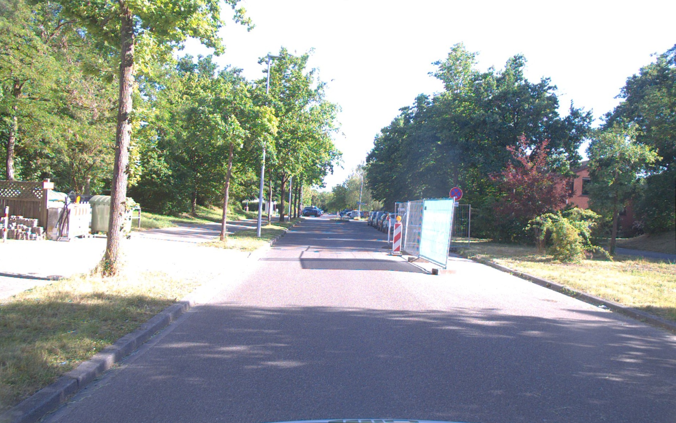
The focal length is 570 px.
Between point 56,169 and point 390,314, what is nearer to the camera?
point 390,314

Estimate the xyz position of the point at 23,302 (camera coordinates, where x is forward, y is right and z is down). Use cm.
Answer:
(786, -442, 124)

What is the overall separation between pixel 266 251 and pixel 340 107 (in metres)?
38.0

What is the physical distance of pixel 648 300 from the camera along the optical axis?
1107 centimetres

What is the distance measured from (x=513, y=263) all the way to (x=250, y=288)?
10.9 metres

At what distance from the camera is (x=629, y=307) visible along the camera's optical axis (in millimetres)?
10336

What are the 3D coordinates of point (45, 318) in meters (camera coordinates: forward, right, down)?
(6.98, -3.65, 1.29)

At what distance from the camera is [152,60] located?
37.6ft

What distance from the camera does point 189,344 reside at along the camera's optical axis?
664 centimetres

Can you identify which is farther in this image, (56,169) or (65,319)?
(56,169)

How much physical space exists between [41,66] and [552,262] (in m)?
18.4

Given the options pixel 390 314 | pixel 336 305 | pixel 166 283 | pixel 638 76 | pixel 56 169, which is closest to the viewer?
pixel 390 314

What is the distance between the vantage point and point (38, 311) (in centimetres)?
725

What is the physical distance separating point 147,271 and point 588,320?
8581 mm

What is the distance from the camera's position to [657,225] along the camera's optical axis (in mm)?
35260

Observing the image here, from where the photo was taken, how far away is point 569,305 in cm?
1088

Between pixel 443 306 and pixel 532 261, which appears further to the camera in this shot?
pixel 532 261

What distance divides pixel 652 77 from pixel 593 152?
1850cm

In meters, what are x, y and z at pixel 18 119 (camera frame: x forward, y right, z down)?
(21.07, -12.06, -3.12)

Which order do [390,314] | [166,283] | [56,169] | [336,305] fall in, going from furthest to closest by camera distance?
[56,169], [166,283], [336,305], [390,314]

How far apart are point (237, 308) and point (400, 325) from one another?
2.76 meters

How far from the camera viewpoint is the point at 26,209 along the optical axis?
1790cm

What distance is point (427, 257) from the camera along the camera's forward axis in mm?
17698
